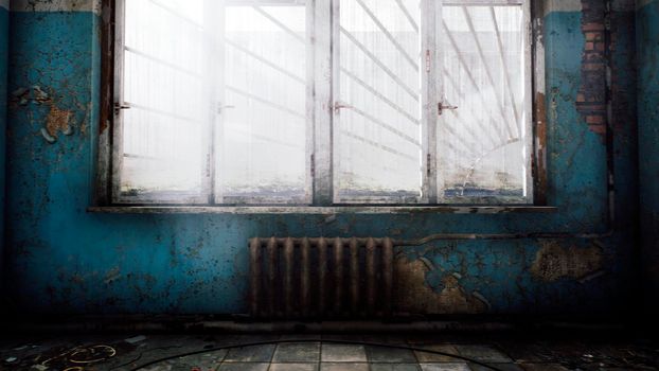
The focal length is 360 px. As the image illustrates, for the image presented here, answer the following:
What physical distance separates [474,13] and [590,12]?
775mm

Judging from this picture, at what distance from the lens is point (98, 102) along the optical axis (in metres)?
2.55

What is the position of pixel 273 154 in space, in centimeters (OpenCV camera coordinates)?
(-40, -23, 262)

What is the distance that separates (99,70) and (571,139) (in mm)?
3345

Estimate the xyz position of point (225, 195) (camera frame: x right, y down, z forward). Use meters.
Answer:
(-0.75, 0.07, 2.62)

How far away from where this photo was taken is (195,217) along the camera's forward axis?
2.50m

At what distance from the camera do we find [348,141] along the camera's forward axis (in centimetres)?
265

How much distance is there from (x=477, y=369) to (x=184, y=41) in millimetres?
2816

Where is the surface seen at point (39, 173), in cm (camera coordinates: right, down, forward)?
(-198, -8, 247)

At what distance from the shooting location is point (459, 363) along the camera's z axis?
2.00 metres

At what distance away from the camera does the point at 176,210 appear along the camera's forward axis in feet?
8.12

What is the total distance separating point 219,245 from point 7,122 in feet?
5.47

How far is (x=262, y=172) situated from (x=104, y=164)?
43.6 inches

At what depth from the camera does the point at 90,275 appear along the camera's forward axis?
8.10 ft

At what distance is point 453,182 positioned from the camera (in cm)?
265

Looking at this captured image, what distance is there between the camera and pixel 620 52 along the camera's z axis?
2.53 m

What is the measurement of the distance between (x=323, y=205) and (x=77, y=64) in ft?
6.42

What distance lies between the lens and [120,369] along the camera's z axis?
1930 millimetres
